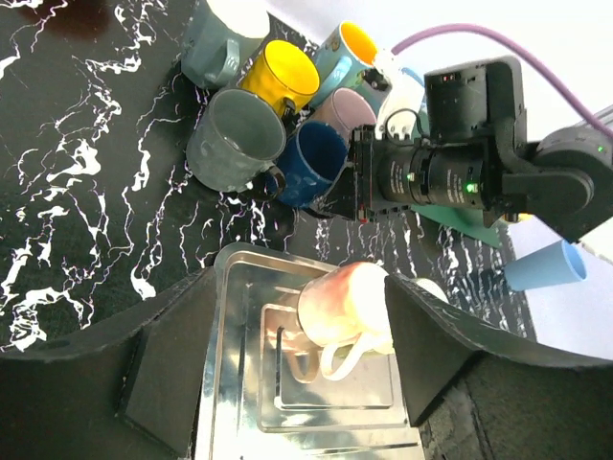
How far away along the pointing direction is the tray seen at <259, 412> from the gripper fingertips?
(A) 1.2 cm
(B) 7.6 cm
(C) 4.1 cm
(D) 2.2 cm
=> D
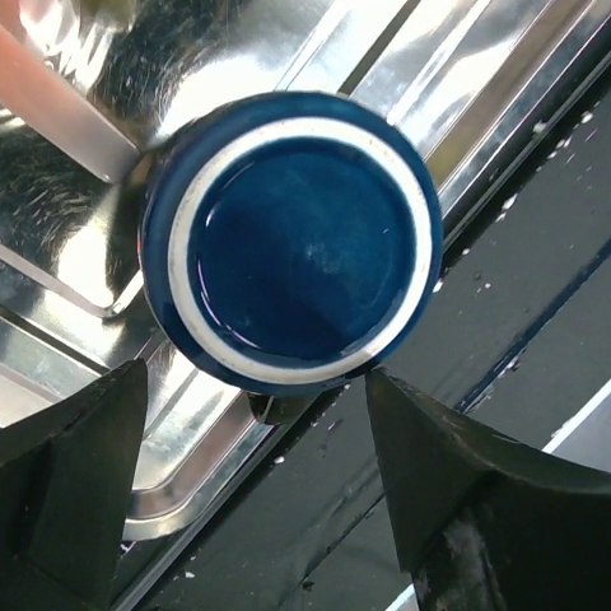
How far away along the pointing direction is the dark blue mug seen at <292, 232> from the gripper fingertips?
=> 1.2 cm
